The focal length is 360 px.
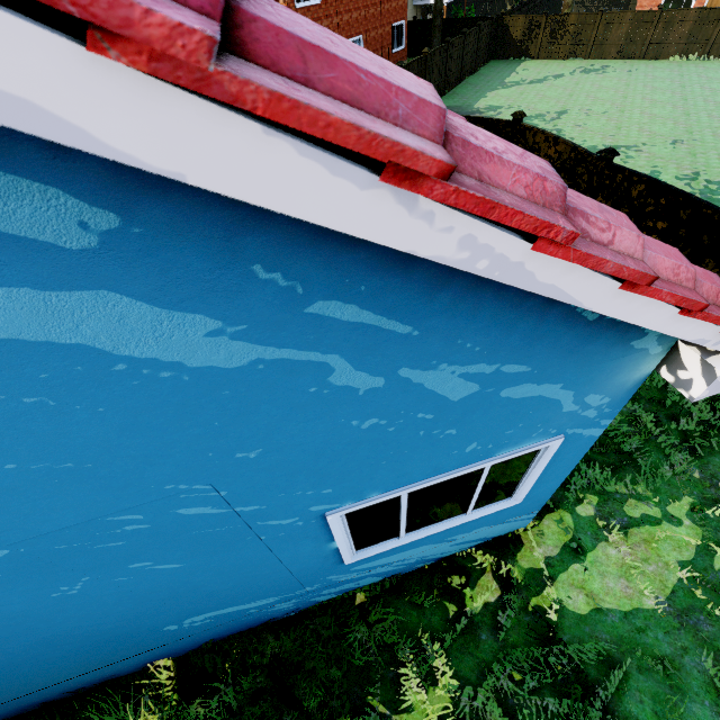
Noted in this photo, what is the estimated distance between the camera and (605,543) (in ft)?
16.2

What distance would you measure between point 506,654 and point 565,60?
34639mm

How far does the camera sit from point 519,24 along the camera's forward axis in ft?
83.0

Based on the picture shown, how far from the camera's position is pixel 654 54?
23328mm

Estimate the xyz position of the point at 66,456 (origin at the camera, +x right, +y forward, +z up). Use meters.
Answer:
(-1.20, 1.47, -0.39)

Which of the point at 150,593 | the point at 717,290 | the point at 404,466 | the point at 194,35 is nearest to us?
the point at 194,35

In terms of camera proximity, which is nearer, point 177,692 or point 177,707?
point 177,707

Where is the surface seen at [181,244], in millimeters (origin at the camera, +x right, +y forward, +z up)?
(-505, 1019, 326)

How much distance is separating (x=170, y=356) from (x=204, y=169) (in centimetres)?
81

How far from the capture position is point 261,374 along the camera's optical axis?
4.81 ft

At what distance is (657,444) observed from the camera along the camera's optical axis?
5.82 metres

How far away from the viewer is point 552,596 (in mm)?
4551

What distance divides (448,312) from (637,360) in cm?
171

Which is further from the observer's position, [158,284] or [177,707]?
[177,707]

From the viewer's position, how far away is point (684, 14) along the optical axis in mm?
21672

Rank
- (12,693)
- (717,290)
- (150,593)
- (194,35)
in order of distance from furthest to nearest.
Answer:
(12,693), (150,593), (717,290), (194,35)

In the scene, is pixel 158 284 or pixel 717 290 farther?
pixel 717 290

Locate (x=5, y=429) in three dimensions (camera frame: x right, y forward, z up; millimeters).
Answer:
(-1270, 1288, -248)

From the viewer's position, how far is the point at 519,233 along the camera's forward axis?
171cm

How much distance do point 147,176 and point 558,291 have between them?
123 cm

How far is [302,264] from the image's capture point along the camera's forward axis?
1173 millimetres

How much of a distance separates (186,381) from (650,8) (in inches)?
1655

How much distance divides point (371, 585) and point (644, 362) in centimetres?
411
